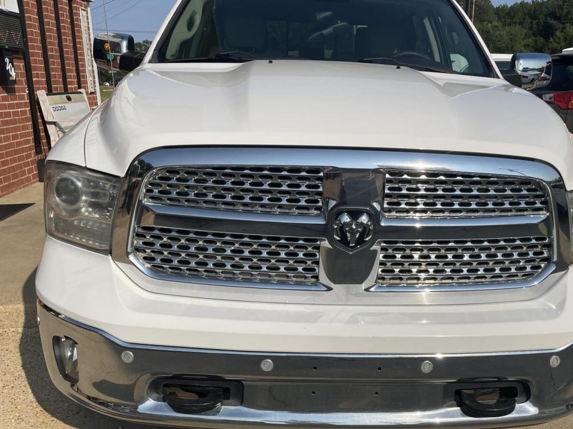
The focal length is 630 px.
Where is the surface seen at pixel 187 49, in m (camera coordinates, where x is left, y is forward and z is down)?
(0.51, 3.27, -0.85)

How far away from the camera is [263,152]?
185 centimetres

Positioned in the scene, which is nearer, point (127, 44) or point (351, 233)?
point (351, 233)

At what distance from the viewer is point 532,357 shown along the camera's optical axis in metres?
1.86

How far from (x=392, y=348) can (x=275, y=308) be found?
1.19 feet

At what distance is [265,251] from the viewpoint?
1914mm

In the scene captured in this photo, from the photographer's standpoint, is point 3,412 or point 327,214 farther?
point 3,412

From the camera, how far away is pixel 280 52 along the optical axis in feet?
10.7

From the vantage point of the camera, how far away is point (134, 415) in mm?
1942

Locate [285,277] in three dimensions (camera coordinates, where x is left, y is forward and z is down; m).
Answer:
(0.00, 1.92, 0.19)

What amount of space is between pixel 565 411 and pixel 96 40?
323cm

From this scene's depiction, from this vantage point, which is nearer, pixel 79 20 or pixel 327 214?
pixel 327 214

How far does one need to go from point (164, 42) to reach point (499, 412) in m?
2.47

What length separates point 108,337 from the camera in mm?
1870

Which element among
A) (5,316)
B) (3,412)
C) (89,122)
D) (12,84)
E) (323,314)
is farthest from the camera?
(12,84)

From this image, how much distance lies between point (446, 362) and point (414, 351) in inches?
4.2

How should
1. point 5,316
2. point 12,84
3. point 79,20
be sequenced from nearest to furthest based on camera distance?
point 5,316 → point 12,84 → point 79,20

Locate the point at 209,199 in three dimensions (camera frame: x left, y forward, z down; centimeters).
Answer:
(23, 189, -4)

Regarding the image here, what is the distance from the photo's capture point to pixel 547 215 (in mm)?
1931

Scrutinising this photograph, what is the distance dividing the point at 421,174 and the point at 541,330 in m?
0.59

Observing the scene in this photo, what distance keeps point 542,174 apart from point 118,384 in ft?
4.73

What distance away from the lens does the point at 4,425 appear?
277cm

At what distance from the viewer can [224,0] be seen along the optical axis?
354 cm
